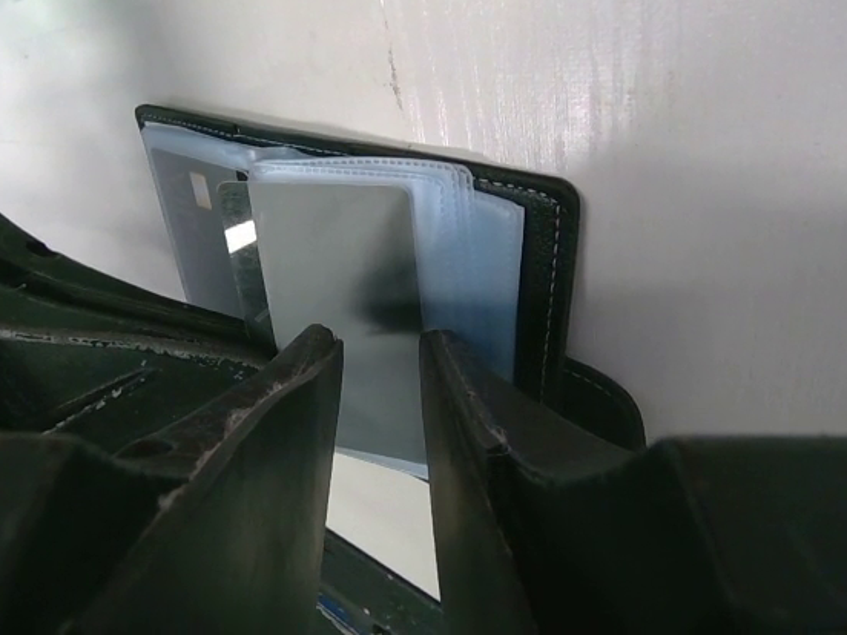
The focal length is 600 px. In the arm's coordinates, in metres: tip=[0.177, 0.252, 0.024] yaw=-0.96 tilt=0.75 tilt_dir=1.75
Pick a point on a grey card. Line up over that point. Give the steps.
Grey card: pixel (336, 243)
Spot straight below the gripper: (399, 324)
Error right in the image ≈ -0.019 m
Error up in the image ≈ 0.017 m
Image right, in the arm's axes = (cos(yaw), sin(yaw)) = (cos(-0.96), sin(-0.96)) = (0.574, -0.819)
Image up, in the arm's axes = (-sin(yaw), cos(yaw)) = (0.819, 0.574)
Move = error right × image right + error up × image up = -0.019 × (0.574, -0.819) + 0.017 × (0.819, 0.574) = (0.003, 0.025) m
Goal = tip + move = (0.177, 0.252) + (0.003, 0.025) = (0.180, 0.277) m
Length of the move = √(0.003² + 0.025²) = 0.025 m
Already lined up (within 0.02 m)? 0.025 ≥ 0.02, so no
